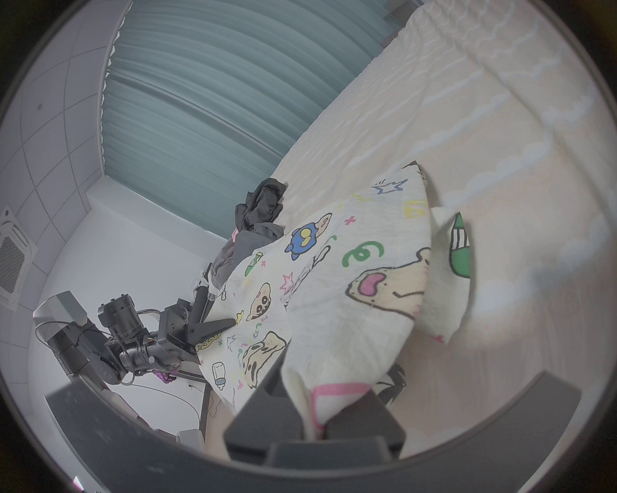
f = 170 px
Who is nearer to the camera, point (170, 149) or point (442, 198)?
point (442, 198)

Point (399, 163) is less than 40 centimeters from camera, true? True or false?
True.

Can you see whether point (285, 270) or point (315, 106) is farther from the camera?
point (315, 106)

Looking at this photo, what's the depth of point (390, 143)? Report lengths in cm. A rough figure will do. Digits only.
19

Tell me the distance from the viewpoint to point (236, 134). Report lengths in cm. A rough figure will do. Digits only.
128

